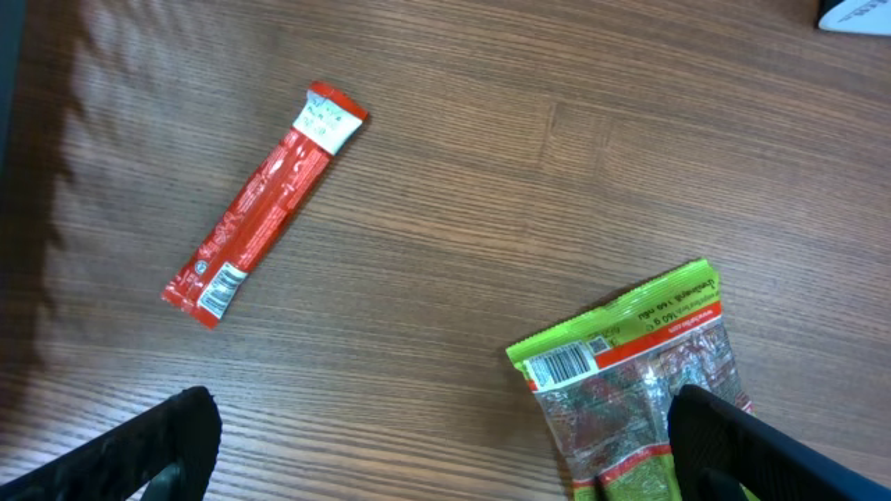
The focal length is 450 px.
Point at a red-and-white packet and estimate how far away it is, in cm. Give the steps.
Location: (199, 291)
Endpoints: (186, 312), (343, 94)
Size in pixels = sqrt((343 - 186)**2 + (312 - 94)**2) = 269 px
True size ~ 15.2 cm
Distance = focal length * true size / size in pixels = 450 * 15.2 / 269 = 25.4 cm
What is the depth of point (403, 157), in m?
0.26
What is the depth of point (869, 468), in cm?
32.5
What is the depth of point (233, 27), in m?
0.25
